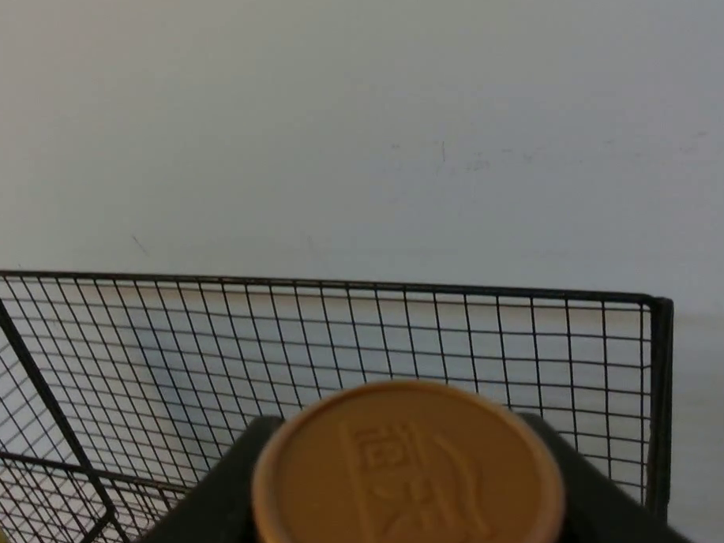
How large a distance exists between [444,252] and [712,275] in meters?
0.119

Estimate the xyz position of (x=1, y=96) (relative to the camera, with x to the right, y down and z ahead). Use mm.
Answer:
(-200, -97, 405)

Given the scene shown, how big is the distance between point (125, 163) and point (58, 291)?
0.125 m

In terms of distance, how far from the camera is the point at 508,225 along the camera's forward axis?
1.086ft

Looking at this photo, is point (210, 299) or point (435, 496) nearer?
point (435, 496)

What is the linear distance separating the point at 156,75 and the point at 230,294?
130 millimetres

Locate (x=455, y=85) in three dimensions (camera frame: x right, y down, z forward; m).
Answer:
(0.040, -0.079, 0.306)

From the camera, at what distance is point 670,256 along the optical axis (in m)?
0.310

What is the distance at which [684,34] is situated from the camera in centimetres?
26.3

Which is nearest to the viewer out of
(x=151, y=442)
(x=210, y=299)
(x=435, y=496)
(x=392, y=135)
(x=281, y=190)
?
(x=435, y=496)

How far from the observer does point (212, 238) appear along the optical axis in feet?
1.326

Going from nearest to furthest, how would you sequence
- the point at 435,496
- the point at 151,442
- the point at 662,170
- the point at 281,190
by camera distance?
1. the point at 435,496
2. the point at 662,170
3. the point at 281,190
4. the point at 151,442

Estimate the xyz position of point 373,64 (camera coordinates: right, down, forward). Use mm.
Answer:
(5, -90, 314)

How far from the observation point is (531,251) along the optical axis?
33.4 centimetres

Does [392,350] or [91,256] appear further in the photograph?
[91,256]

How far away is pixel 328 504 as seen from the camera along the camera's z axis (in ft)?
0.243

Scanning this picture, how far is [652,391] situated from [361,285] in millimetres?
131

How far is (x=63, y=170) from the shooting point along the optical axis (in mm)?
418

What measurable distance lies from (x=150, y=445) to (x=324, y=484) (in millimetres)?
485

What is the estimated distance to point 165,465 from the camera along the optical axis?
539mm

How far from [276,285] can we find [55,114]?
170 mm

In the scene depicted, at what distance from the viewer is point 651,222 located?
305 mm
